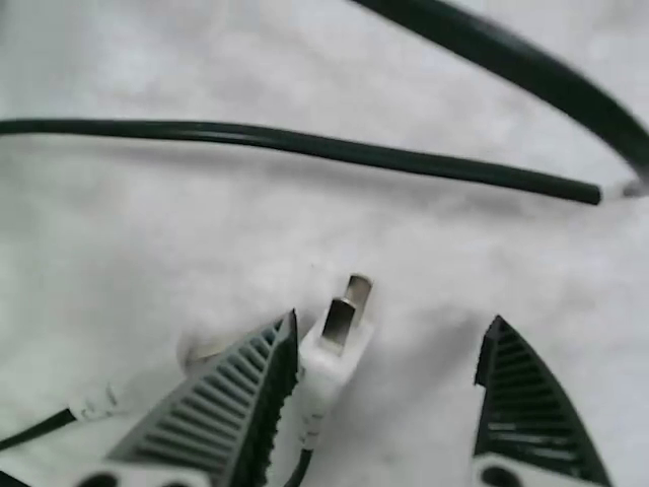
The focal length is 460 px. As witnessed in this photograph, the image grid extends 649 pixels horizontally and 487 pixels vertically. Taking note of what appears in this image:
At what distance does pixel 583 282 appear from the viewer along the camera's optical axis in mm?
123

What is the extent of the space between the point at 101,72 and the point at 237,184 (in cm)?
3.9

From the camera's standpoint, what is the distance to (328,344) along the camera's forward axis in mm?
119

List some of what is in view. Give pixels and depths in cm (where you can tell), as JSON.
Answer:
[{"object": "thicker black cable", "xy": [527, 71]}, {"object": "white two-prong plug", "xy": [334, 340], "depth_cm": 11.9}, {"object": "thin black cable", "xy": [305, 147]}]

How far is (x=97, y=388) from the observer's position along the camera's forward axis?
14.1 cm

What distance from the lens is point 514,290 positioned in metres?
0.124

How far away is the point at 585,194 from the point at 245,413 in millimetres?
87

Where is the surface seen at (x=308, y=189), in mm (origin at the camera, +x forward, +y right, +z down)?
(114, -2, -12)

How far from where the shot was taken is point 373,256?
0.121m

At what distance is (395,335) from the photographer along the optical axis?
0.131 meters

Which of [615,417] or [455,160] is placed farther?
[615,417]

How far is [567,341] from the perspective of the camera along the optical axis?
0.427 ft

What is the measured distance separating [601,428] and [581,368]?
2.6 cm

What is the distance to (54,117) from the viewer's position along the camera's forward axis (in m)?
0.108

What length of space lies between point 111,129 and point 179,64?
22mm

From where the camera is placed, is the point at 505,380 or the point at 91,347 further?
the point at 91,347

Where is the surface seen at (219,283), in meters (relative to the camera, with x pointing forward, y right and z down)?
(0.126, -0.026, 0.012)
